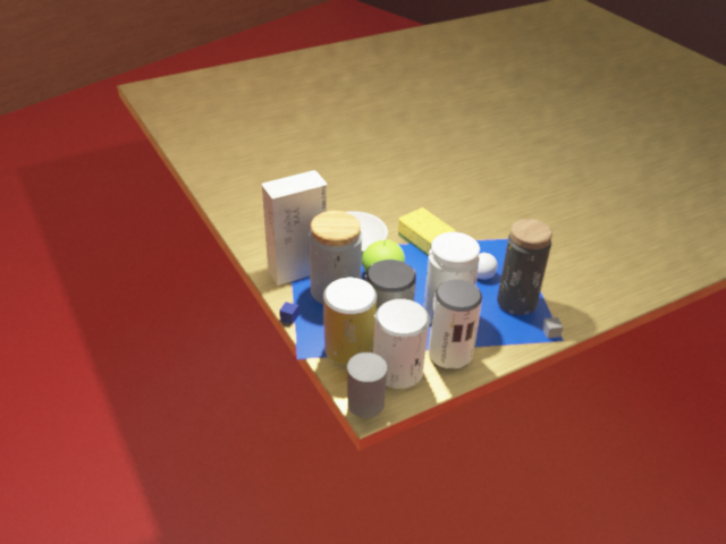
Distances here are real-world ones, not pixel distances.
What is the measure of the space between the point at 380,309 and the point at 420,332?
65mm

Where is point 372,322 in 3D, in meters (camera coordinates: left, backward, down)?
(-0.014, -1.054, 0.071)

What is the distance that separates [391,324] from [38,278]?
163.0 cm

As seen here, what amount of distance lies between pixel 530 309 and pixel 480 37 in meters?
1.12

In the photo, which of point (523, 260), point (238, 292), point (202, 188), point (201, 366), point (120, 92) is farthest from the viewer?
point (238, 292)

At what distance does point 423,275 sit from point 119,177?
5.890 feet

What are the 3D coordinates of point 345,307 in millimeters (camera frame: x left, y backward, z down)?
(24, -1020, 49)

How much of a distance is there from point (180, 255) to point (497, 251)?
4.386 feet

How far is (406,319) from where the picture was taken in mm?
1008

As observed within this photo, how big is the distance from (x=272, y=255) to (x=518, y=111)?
0.80 meters

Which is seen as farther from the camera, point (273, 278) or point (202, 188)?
point (202, 188)

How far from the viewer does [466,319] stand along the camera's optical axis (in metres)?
1.02

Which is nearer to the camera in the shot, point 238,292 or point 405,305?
point 405,305

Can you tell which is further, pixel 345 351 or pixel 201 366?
pixel 201 366

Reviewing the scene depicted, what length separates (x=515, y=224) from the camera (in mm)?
1116

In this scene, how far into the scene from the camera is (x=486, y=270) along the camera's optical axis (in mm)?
1219

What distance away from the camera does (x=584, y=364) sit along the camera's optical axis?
2049 millimetres

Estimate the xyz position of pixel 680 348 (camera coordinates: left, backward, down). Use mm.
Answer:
(-894, -2107, 216)

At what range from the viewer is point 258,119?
5.432 feet

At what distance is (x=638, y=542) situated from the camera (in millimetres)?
1637

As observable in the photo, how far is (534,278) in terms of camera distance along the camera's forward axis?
112.7cm

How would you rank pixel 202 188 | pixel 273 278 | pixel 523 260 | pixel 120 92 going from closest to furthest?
pixel 523 260, pixel 273 278, pixel 202 188, pixel 120 92

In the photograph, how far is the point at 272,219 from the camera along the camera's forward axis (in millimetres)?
1139
